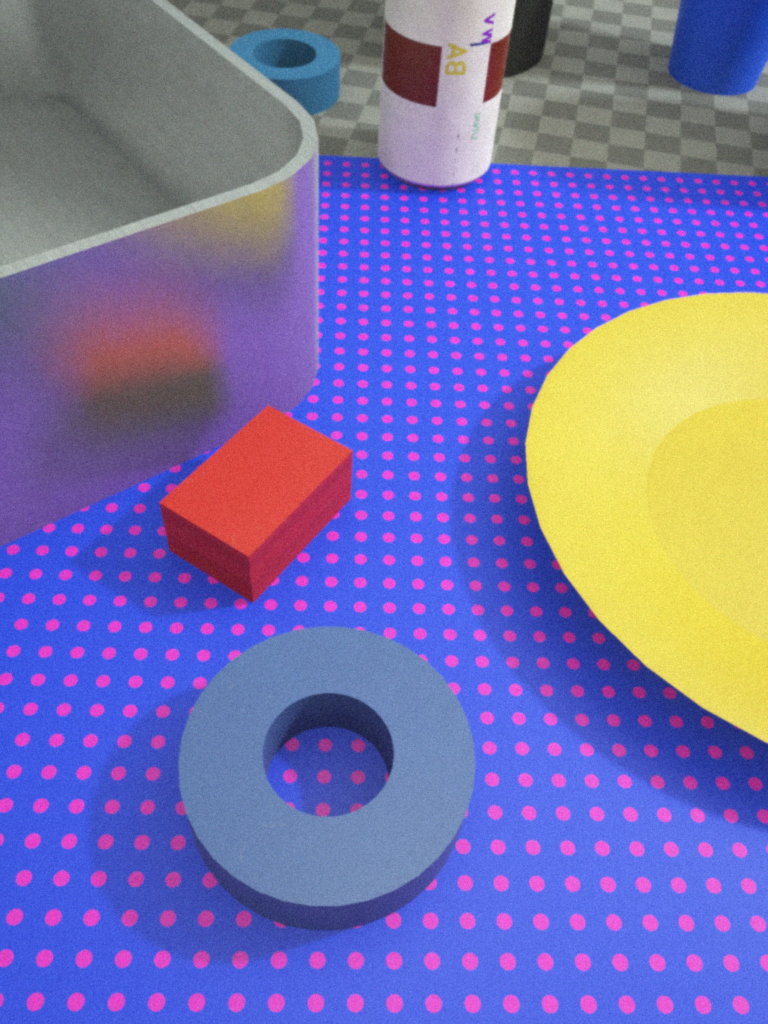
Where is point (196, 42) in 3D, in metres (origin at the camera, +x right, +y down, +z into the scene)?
(-0.064, -0.159, 0.310)

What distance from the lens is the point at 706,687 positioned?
0.790ft

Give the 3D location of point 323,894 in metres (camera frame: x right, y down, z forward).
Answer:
(-0.013, 0.084, 0.201)

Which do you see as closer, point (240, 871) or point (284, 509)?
point (240, 871)

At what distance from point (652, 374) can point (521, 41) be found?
25.3cm

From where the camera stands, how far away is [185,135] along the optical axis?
350mm

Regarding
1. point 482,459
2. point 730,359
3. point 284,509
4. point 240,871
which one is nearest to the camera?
point 240,871

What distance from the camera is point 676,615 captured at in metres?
0.26

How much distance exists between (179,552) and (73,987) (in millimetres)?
120

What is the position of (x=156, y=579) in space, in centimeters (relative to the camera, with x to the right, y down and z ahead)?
(-6.8, 2.0, 27.5)

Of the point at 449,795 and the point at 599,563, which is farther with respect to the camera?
the point at 599,563

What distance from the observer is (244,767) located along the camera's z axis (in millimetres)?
219

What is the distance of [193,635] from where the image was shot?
0.26m

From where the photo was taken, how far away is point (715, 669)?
9.79 inches

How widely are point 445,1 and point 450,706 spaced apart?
27.4cm

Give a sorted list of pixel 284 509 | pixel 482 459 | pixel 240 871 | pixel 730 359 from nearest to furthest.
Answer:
pixel 240 871 → pixel 284 509 → pixel 482 459 → pixel 730 359

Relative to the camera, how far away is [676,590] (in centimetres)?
27.4

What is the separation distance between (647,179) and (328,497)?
260mm

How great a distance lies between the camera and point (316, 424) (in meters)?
0.32

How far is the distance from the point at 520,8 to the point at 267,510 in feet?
1.13

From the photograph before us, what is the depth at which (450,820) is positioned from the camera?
0.21 m

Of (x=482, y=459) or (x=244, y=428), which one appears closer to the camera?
(x=244, y=428)

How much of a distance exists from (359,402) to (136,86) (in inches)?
6.50
